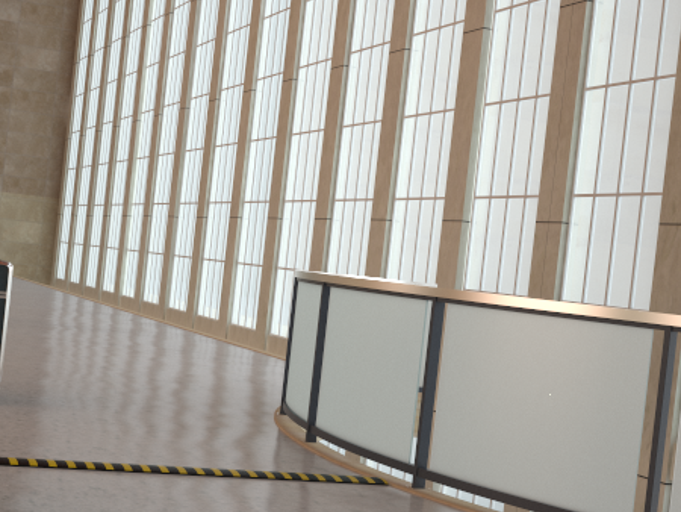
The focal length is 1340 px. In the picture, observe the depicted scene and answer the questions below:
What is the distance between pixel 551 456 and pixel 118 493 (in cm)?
333

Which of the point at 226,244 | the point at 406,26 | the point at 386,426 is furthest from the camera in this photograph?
the point at 226,244

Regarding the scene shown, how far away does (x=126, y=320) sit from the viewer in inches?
1302

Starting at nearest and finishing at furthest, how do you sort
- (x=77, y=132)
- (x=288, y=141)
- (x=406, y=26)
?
(x=406, y=26)
(x=288, y=141)
(x=77, y=132)

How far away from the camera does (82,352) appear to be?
22.1 metres

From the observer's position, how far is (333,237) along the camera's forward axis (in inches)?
1198

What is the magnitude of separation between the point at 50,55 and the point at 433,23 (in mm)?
38094

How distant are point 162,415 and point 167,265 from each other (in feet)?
92.9

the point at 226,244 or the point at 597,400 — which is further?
the point at 226,244

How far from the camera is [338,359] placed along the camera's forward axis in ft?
43.5

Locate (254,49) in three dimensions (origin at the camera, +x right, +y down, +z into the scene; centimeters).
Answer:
(-235, -565, 3671)

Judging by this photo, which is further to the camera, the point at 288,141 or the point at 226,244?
the point at 226,244

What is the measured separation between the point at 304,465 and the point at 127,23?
41794 mm

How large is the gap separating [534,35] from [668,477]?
8332mm

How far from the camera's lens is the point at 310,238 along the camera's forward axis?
31739mm

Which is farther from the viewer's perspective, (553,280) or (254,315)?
(254,315)

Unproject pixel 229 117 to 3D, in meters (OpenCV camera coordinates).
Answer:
(-3.23, -4.01, 38.78)

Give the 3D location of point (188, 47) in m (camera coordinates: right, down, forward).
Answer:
(-4.92, -6.71, 43.17)

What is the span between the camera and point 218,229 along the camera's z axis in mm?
38520

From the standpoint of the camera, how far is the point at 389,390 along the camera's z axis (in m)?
12.1

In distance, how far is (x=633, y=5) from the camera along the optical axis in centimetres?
2044

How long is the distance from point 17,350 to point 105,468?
35.2 feet

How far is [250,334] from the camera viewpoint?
34767 millimetres
